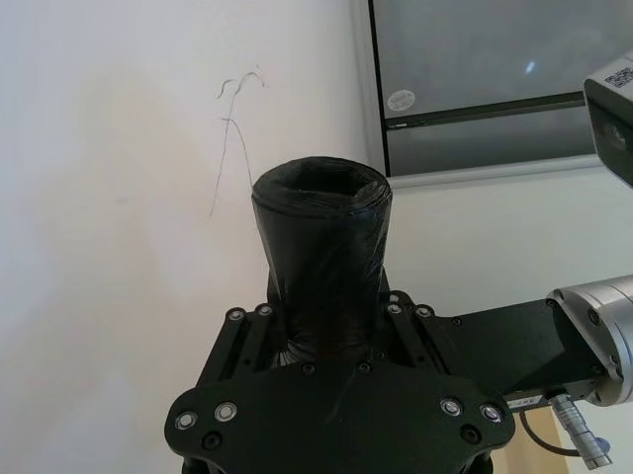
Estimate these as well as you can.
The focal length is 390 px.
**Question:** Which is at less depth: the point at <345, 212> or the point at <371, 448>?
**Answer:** point at <371, 448>

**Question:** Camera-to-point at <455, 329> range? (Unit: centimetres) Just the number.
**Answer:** 18.2

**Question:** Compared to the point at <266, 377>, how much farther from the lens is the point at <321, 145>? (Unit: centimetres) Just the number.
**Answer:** 50.8

